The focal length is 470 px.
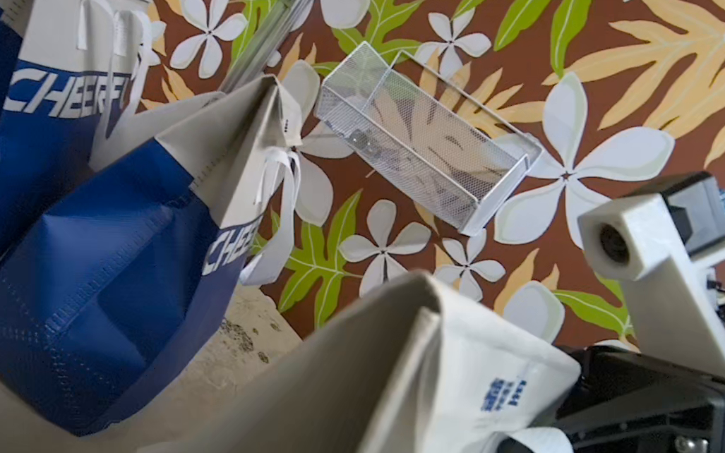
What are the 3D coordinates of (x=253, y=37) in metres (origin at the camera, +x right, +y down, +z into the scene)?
(-0.195, -0.298, 0.843)

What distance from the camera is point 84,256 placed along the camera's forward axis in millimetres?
283

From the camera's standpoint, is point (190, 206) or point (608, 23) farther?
point (608, 23)

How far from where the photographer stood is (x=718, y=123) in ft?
2.160

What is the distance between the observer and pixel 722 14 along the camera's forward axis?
67.0 centimetres

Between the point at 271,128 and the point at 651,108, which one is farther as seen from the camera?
the point at 651,108

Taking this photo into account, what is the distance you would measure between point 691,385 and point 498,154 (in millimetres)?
555

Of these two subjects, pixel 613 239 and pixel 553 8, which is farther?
pixel 553 8

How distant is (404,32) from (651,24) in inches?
12.48

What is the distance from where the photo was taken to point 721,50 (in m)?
0.666

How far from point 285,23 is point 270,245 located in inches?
22.35

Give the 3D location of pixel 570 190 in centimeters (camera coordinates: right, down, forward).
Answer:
(27.1, -3.9, 69.9)

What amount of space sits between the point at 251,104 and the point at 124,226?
112mm

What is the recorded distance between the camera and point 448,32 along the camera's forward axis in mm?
772

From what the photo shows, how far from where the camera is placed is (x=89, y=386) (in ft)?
0.940

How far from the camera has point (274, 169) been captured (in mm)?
341

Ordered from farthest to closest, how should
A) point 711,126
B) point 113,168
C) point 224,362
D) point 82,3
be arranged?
point 711,126, point 224,362, point 82,3, point 113,168

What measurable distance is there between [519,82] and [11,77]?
630mm

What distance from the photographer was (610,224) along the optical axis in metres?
0.235

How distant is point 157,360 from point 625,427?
25.7 cm

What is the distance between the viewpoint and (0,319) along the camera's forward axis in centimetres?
27.6

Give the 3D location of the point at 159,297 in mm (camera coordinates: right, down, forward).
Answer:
(-133, 43, 289)

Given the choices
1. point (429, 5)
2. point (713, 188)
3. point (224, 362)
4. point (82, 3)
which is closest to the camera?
point (713, 188)
